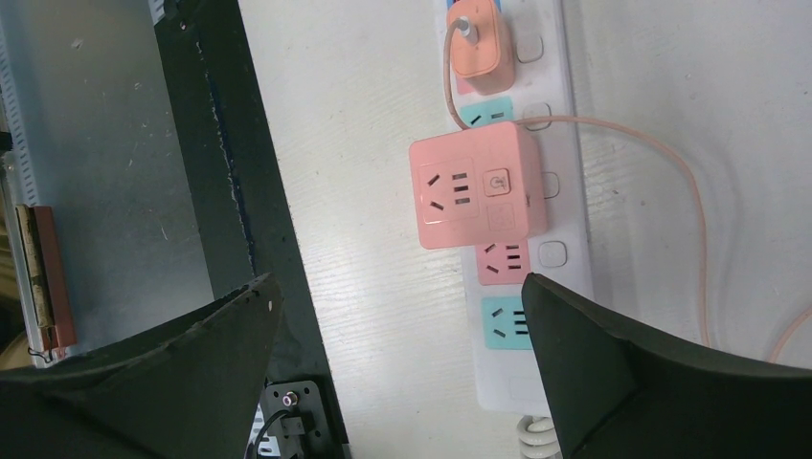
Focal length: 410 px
where's the small peach adapter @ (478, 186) relative to the fingertips? xyz in centimetres, axes x right, y forward, z up
Answer: 3.7, 5.5, 4.1
Position of the white power strip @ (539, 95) w.r.t. the fingertips, camera axes x right, y forward, z up, in centimetres.
Answer: 8.0, 9.3, 9.9
